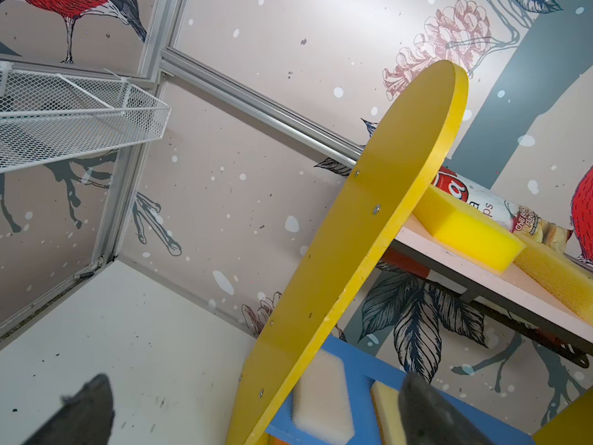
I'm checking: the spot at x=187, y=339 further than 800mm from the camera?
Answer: no
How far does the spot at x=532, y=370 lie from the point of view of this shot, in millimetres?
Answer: Depth: 704mm.
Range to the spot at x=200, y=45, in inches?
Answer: Somewhere near 20.9in.
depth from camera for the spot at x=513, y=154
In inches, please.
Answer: It's 22.6in away.
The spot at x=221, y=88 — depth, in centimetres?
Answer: Maybe 52.7cm.
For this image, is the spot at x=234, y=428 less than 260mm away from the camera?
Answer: no
